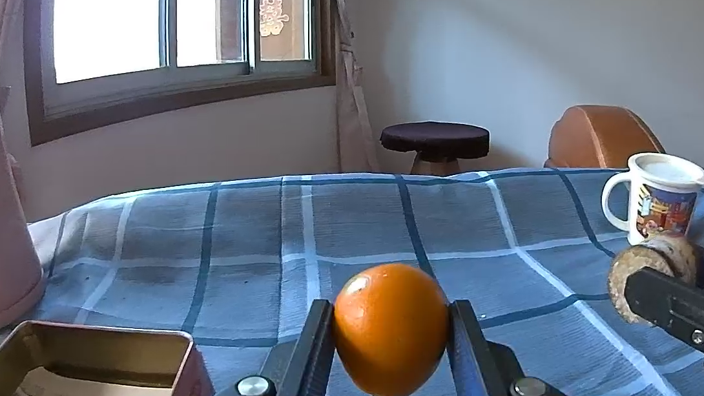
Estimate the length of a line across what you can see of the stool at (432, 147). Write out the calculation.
Physical span: about 58.5 cm
Edge pixels: (382, 145), (488, 151)
Span in pixels = sqrt((488 - 382)^2 + (151 - 145)^2) = 106 px
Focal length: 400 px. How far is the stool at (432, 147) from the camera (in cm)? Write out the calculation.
Distance from the camera = focal length * physical span / span in pixels = 400 * 58.5 / 106 = 220.8 cm
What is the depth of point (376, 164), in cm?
259.6
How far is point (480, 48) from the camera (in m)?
2.348
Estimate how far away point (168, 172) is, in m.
1.282
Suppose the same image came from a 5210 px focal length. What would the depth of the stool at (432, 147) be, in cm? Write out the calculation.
Distance from the camera = focal length * physical span / span in pixels = 5210 * 58.5 / 106 = 2875.3 cm
